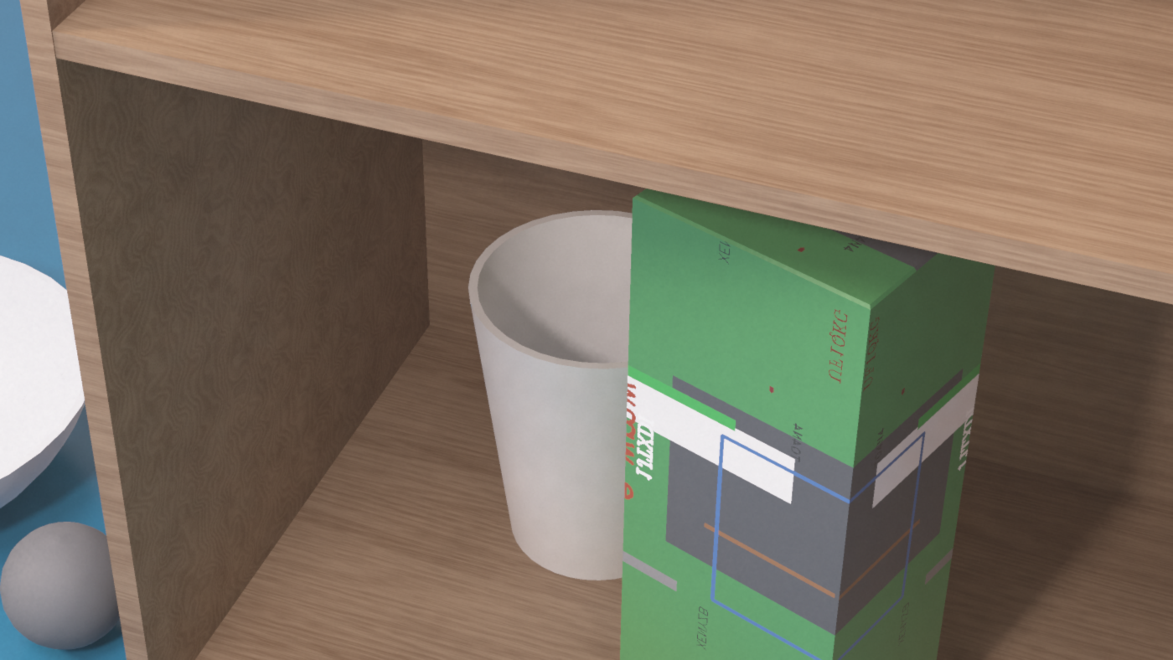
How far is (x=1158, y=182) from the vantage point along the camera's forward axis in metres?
0.554

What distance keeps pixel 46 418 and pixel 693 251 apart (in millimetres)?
343

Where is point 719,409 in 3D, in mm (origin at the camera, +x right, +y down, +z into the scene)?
(38, 22, 651)

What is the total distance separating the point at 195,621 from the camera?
0.779 meters

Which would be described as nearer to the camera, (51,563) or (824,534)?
(824,534)

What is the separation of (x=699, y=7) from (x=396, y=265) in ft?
0.954

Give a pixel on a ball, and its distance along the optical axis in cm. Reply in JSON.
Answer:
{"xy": [60, 586], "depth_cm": 77.3}

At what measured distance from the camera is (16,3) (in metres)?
1.147

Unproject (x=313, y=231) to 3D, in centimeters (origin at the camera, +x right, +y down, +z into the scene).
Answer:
(-9.5, -3.4, 79.9)

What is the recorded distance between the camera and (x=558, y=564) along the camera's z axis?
81.7 centimetres

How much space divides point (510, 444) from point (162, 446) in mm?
126

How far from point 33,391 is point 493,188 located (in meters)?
0.194

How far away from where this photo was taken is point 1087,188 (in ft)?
1.812

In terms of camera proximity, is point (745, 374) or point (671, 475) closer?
point (745, 374)

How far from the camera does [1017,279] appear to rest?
2.682ft

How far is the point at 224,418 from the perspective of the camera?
30.08 inches

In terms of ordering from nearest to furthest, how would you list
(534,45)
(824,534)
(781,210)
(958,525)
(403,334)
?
(781,210) → (534,45) → (824,534) → (958,525) → (403,334)

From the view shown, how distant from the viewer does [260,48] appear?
59.9cm
